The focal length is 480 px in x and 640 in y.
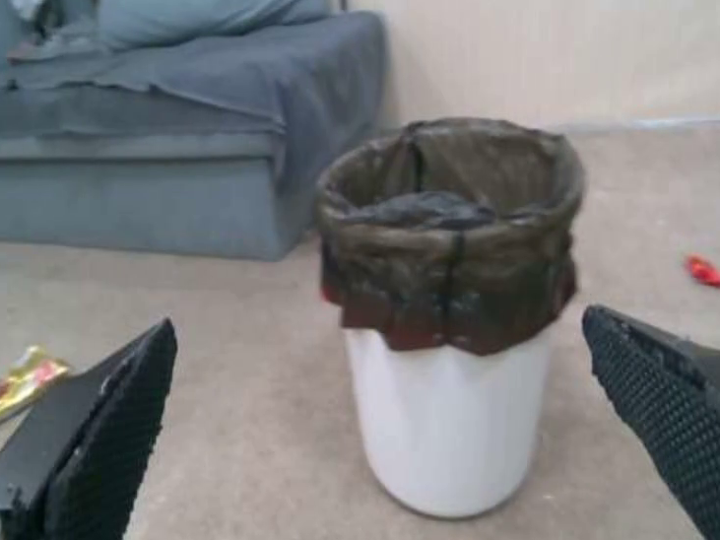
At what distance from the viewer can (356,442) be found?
1.916 ft

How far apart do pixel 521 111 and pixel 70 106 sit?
48.23 inches

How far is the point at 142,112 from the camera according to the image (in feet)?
3.061

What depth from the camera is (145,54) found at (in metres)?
1.194

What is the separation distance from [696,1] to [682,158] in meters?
0.338

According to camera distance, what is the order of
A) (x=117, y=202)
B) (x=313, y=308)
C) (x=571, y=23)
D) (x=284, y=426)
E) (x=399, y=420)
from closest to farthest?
(x=399, y=420) → (x=284, y=426) → (x=313, y=308) → (x=117, y=202) → (x=571, y=23)

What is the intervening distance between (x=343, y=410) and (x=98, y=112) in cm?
71.2

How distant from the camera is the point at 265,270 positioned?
0.972 meters

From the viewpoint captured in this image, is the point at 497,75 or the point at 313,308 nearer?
the point at 313,308

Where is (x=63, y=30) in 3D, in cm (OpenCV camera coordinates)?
(-100.2, -60.7, 162.1)

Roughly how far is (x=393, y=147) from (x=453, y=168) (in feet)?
0.236

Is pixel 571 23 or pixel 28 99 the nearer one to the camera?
pixel 28 99

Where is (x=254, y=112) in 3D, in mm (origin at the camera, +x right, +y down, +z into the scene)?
(-188, -207, 867)

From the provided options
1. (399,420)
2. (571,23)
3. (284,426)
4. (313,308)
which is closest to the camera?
(399,420)

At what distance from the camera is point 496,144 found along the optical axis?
536 mm

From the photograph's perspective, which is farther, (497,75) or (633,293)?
(497,75)

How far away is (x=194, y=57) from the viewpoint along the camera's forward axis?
102.9 cm

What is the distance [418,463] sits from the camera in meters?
0.458

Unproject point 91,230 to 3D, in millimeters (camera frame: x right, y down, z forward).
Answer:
(-647, -71, 1142)

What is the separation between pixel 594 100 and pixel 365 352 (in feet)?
4.230

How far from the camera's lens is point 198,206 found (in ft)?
3.317

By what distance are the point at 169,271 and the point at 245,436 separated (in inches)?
19.98

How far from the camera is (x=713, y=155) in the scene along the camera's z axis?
122.5 cm
